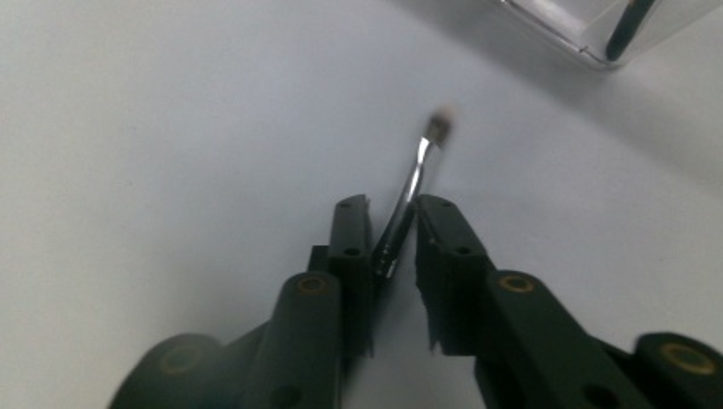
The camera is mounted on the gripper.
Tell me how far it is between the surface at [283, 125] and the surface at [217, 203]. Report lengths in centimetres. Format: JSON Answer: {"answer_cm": 3.1}
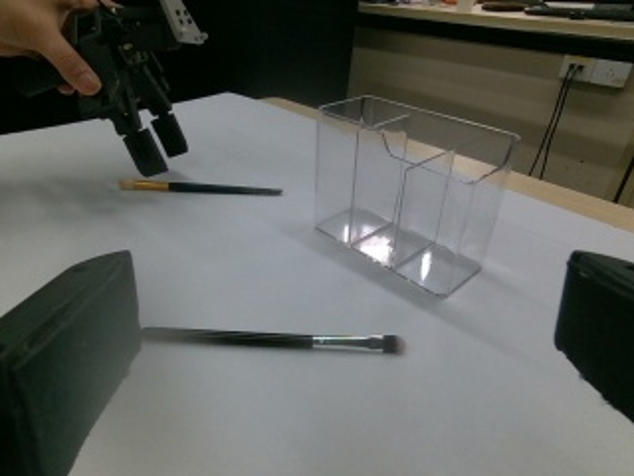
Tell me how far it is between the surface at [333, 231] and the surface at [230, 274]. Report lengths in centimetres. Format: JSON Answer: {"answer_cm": 9.0}
